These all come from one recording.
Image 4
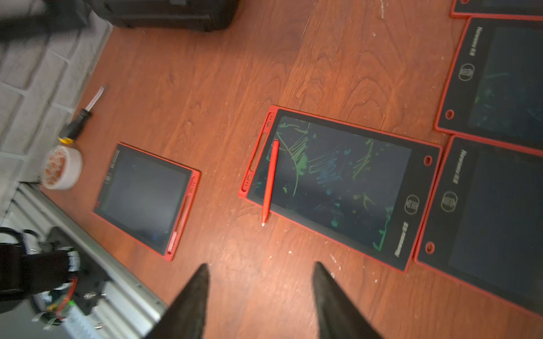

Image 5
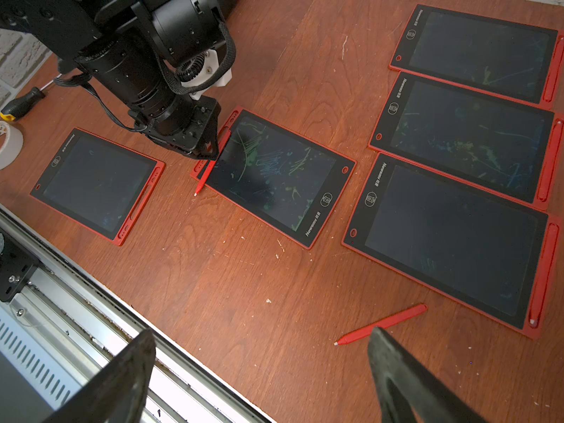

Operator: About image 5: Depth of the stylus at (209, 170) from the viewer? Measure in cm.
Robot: 36.6 centimetres
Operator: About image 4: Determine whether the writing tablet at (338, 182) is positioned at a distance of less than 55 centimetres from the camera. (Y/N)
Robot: Y
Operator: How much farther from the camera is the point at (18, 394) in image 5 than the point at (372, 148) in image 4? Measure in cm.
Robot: 5.1 centimetres
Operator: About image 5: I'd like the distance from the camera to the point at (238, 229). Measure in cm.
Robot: 33.8 centimetres
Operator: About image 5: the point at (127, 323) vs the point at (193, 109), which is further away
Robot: the point at (127, 323)
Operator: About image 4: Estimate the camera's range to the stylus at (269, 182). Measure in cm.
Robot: 27.6 centimetres
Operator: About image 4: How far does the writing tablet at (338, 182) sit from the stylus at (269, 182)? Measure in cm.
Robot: 9.3 centimetres
